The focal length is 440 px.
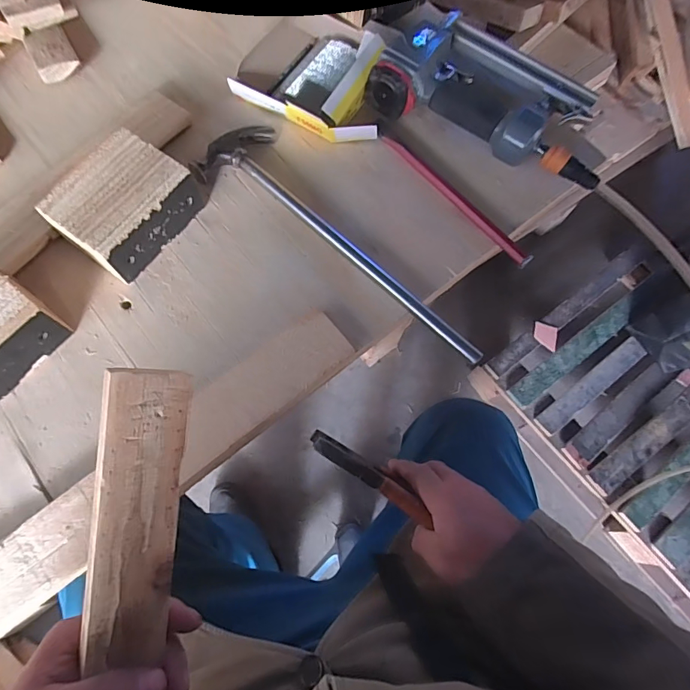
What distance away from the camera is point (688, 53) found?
1028 millimetres

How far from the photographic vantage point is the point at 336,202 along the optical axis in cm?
49.4

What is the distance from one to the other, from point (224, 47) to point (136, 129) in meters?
0.173

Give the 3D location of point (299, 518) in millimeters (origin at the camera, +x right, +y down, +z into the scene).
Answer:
(-100, 385, 959)

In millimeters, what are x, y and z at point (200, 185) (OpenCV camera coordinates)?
(-157, -174, 481)

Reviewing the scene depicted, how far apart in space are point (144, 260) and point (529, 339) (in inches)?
31.99

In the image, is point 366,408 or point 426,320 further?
point 366,408

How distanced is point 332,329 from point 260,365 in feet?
0.252

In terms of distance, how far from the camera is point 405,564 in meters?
0.432

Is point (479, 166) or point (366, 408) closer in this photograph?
point (479, 166)

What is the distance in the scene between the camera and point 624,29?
93.1cm

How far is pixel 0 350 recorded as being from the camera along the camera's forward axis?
1.197ft

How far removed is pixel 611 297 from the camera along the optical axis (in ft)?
3.573

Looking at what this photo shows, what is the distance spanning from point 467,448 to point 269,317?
306 millimetres

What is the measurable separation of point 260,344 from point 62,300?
20.9cm

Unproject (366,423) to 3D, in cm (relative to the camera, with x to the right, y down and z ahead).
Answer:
(5.0, 18.9, 104.6)

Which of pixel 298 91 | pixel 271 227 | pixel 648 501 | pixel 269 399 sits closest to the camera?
pixel 269 399

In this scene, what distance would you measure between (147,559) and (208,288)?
26.4 centimetres

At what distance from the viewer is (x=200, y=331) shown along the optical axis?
0.434m

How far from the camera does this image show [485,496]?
398 millimetres

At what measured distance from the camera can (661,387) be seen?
3.157 ft

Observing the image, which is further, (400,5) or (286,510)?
(286,510)

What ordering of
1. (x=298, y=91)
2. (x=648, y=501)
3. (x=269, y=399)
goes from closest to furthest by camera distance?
(x=269, y=399)
(x=298, y=91)
(x=648, y=501)
